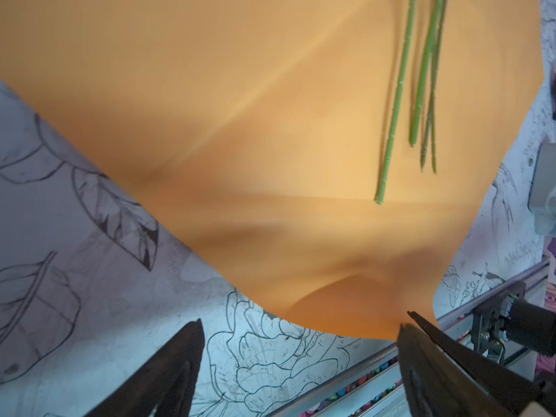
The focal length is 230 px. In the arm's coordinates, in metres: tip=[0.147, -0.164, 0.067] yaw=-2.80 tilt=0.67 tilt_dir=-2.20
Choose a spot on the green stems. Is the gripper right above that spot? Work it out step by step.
Green stems: at (394, 121)
Going straight down, the gripper lands at: (243, 284)
Error right in the image ≈ 0.133 m
Error up in the image ≈ 0.103 m
Image right, in the arm's axes = (cos(yaw), sin(yaw)) = (cos(-2.80), sin(-2.80)) = (-0.942, -0.335)
Image up, in the arm's axes = (-sin(yaw), cos(yaw)) = (0.335, -0.942)
Move = error right * image right + error up * image up = 0.133 * (-0.942, -0.335) + 0.103 * (0.335, -0.942) = (-0.091, -0.142) m
Target = tip + move = (0.147, -0.164) + (-0.091, -0.142) = (0.056, -0.306) m
Length of the move = sqrt((-0.091)^2 + (-0.142)^2) = 0.169 m
Lined up (within 0.02 m)? 0.169 >= 0.02, so no
